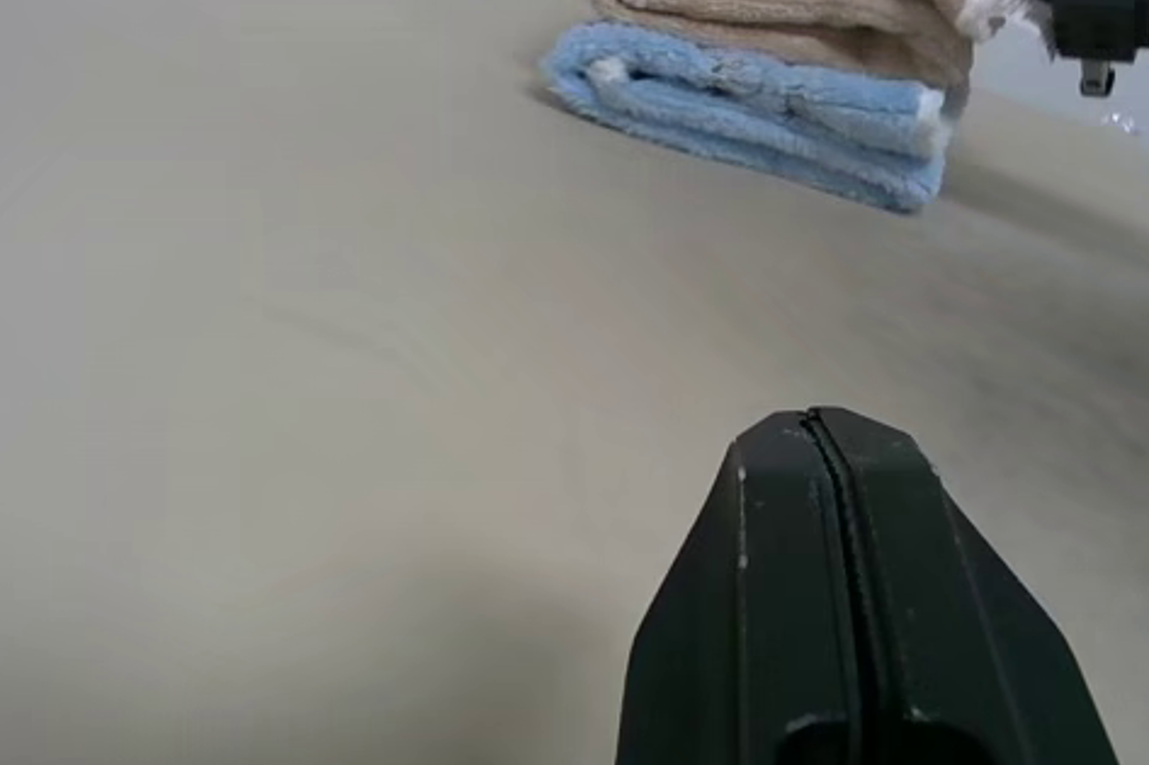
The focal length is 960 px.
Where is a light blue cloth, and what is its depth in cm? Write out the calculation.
Pixel: (848, 134)
Edges: (545, 74), (941, 153)
Size in the image = sqrt((941 - 545)**2 + (153 - 74)**2) = 404 px
True size ~ 15.9 cm
Distance = focal length * true size / size in the image = 960 * 15.9 / 404 = 37.8 cm
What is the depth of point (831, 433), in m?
0.086
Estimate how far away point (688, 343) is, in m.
0.247
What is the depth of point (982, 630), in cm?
6.4
